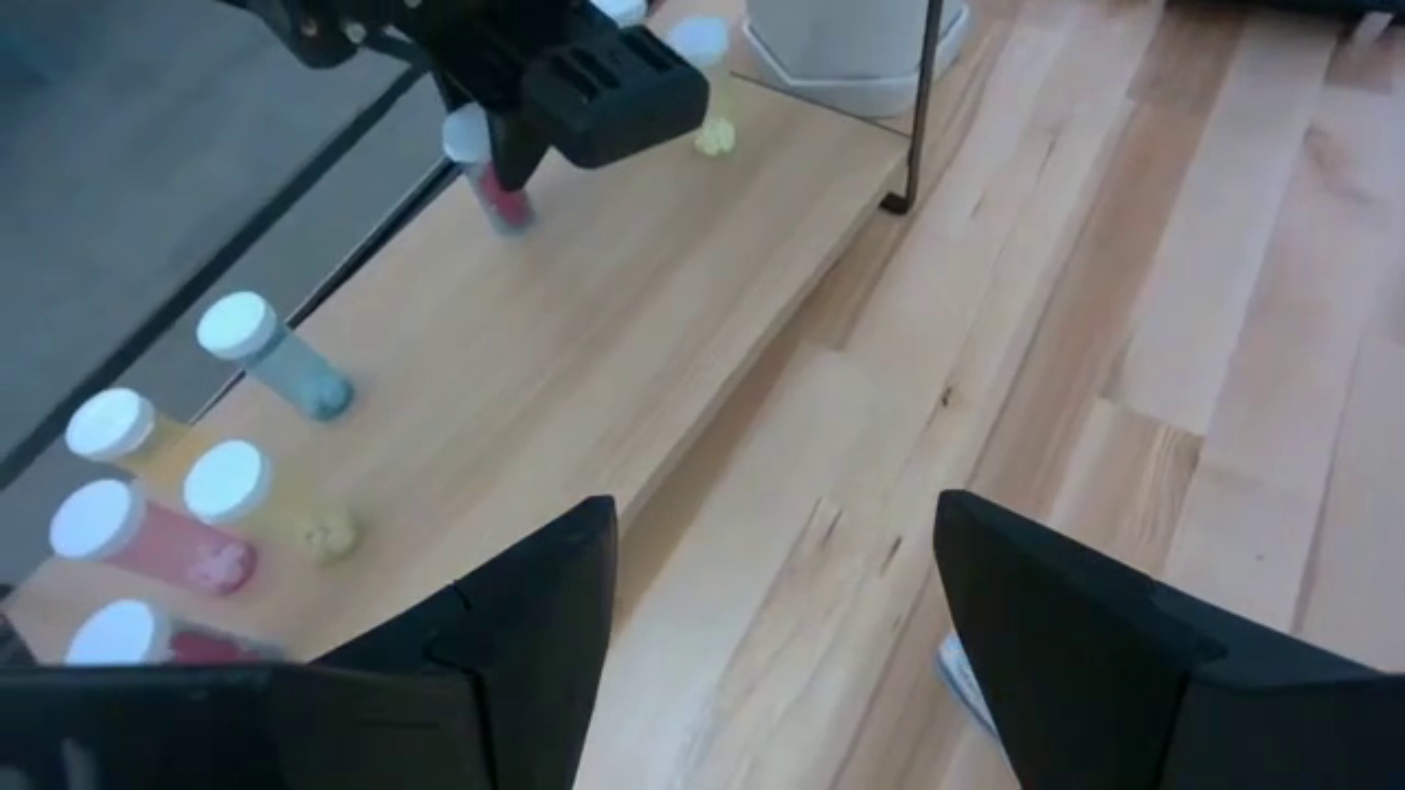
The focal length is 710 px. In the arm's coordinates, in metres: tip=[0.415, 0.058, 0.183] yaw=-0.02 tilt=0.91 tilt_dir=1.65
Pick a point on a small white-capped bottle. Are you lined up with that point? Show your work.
Small white-capped bottle: at (242, 332)
Going straight down, the gripper lands at: (796, 711)
Offset right in the picture ≈ -0.194 m
Offset up in the picture ≈ 0.116 m
Picture right, in the arm's axes = (cos(yaw), sin(yaw)) = (cos(-0.02), sin(-0.02)) = (1.000, -0.020)
Picture up, in the arm's axes = (-sin(yaw), cos(yaw)) = (0.020, 1.000)
Move = offset right · picture right + offset up · picture up = -0.194 · (1.000, -0.020) + 0.116 · (0.020, 1.000) = (-0.192, 0.120) m
Goal = tip + move = (0.415, 0.058) + (-0.192, 0.120) = (0.223, 0.178) m
Distance to move = √((-0.192)² + 0.120²) = 0.226 m
Lined up (within 0.02 m)? 0.226 ≥ 0.02, so no
